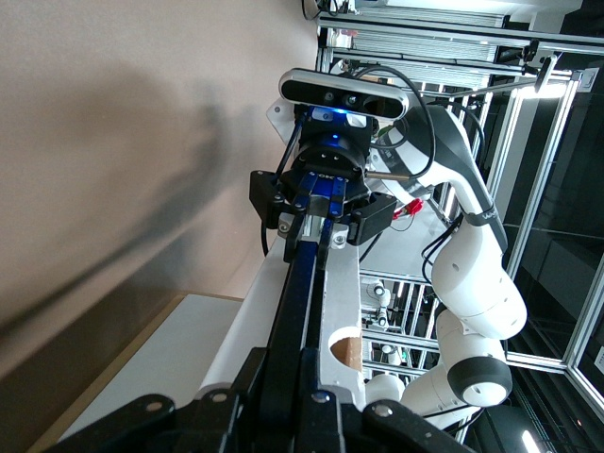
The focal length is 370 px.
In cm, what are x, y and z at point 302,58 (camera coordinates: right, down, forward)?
(-0.7, -48.0, 101.2)

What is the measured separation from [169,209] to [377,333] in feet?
4.21

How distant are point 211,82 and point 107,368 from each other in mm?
311

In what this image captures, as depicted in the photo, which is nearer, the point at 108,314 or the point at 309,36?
the point at 108,314

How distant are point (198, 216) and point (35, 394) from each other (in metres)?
0.25

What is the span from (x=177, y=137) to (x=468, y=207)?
0.39m

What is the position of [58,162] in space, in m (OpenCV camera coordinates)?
(-0.145, -0.040, 0.212)

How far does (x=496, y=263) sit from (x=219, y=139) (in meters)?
0.42

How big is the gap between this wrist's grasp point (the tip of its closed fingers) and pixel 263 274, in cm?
8.3

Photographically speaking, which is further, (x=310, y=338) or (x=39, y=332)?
(x=39, y=332)

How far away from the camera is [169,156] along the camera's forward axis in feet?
1.13

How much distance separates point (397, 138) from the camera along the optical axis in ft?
1.53

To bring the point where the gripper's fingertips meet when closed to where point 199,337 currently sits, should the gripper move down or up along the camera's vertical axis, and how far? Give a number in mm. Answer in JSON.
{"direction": "down", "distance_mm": 35}

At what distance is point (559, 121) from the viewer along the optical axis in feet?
5.46

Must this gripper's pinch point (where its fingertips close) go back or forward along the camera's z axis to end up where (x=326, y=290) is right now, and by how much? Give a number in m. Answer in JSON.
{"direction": "forward", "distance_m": 0.062}

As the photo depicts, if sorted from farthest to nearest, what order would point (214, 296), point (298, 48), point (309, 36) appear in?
point (309, 36) > point (298, 48) > point (214, 296)

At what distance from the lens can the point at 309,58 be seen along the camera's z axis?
1133 mm

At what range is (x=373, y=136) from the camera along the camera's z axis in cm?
33.3

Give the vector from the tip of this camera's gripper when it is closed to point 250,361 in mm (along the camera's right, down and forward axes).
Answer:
(-11, -10, -19)

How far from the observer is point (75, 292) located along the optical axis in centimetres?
24.4

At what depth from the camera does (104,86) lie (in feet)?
0.80

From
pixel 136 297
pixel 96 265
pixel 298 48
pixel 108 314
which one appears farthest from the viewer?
pixel 298 48

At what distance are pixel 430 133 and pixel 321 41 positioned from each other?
4.655 feet

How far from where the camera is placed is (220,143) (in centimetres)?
47.2

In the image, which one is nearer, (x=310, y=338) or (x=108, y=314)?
(x=310, y=338)

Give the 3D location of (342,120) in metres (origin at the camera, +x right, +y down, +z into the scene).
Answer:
(0.033, -0.097, 0.320)

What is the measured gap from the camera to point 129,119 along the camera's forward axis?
275 millimetres
